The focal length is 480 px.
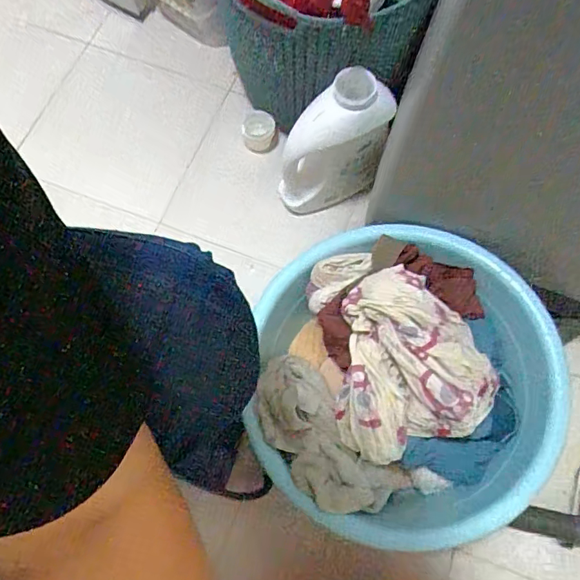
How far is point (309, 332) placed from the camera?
71.7cm

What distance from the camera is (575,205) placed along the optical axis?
588 mm

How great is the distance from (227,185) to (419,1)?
487 millimetres

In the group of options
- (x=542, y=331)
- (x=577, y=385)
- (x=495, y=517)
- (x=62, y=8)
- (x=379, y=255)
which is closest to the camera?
(x=495, y=517)

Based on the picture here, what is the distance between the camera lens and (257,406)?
0.554 meters

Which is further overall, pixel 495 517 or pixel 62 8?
pixel 62 8

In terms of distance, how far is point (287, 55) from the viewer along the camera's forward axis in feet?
2.417

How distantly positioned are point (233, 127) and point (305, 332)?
1.388ft

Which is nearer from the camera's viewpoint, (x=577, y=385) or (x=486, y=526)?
(x=486, y=526)

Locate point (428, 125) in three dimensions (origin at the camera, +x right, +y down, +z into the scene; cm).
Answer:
(19.2, -22.7, 66.3)

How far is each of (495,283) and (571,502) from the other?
37.0 centimetres

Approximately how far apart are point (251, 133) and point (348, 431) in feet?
1.835

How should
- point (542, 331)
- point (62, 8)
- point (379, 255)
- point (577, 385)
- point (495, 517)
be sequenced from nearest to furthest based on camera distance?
point (495, 517), point (542, 331), point (379, 255), point (577, 385), point (62, 8)

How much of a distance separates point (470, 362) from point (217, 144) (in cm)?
63.5

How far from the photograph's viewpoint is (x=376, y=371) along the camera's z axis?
543 millimetres

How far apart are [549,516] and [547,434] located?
206 mm

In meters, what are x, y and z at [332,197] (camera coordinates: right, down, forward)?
(0.072, -0.156, 0.806)

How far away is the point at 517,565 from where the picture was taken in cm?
66.1

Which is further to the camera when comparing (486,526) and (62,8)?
(62,8)

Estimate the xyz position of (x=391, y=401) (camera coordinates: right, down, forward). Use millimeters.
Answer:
(112, 122, 526)

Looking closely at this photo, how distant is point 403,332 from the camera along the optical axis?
1.704 feet

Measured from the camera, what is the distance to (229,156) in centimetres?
90.2

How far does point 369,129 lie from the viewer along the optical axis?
654 millimetres
